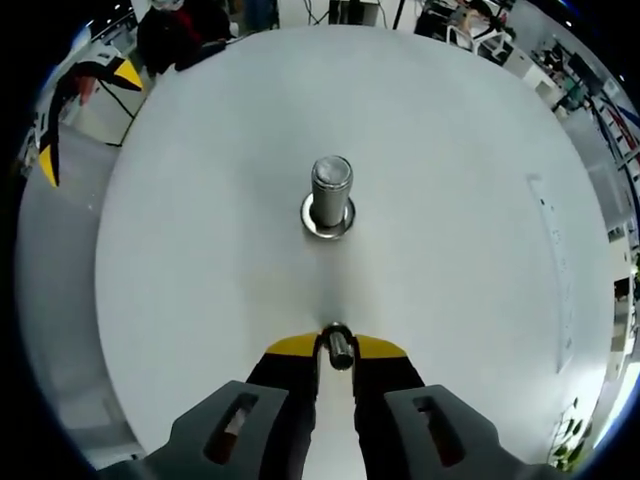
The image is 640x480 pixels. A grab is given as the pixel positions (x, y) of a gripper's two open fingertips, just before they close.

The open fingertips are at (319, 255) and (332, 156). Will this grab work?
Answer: Yes

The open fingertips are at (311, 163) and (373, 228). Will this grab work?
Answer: Yes

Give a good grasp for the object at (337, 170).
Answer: [[301, 190], [361, 203]]

